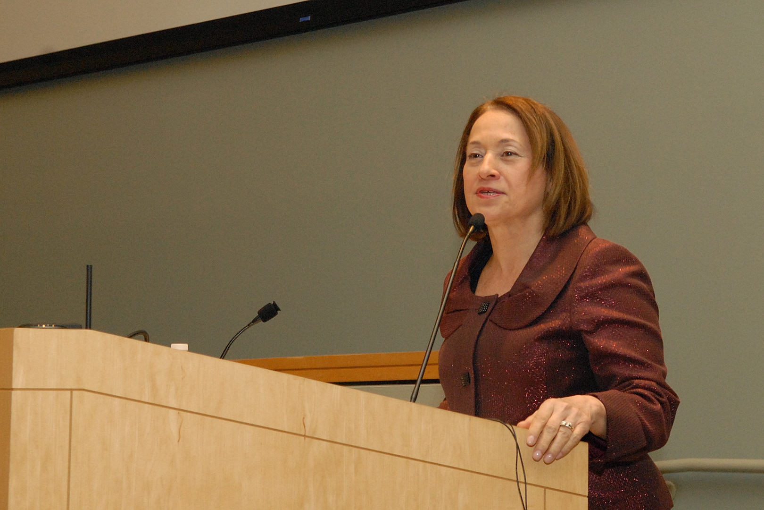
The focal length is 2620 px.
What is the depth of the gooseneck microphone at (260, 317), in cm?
436.1
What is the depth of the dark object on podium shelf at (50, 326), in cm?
346.9
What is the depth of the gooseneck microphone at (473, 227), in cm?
411.4
